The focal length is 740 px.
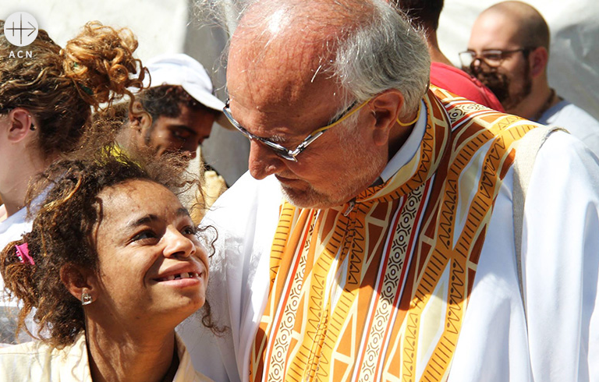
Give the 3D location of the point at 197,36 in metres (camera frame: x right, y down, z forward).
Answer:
(-0.65, -0.99, 4.72)

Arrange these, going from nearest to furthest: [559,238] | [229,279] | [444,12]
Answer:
[559,238], [229,279], [444,12]

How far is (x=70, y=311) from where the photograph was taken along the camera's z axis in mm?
2444

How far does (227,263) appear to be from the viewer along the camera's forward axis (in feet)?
8.56

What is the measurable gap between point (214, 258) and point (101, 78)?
0.86m

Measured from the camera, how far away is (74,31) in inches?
184

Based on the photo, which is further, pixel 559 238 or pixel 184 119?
pixel 184 119

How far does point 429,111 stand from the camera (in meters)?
2.35

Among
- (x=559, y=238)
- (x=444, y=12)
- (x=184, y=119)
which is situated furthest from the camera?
(x=444, y=12)

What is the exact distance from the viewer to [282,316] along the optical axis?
2.43 meters

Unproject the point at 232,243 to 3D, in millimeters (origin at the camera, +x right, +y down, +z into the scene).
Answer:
(-240, 188, 2634)

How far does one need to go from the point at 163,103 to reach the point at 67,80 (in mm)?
1187

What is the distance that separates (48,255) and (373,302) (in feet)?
3.44

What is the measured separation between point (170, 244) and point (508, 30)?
3.18 meters

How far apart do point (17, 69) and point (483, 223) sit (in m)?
1.78

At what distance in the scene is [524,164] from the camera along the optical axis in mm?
2186

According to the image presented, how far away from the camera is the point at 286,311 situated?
2427mm

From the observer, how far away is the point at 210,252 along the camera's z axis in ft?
8.54

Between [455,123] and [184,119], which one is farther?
[184,119]

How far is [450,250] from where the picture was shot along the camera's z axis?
7.22 ft

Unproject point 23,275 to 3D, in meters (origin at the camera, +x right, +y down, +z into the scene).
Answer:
(-0.92, 0.28, 2.46)

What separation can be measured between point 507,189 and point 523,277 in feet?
0.86
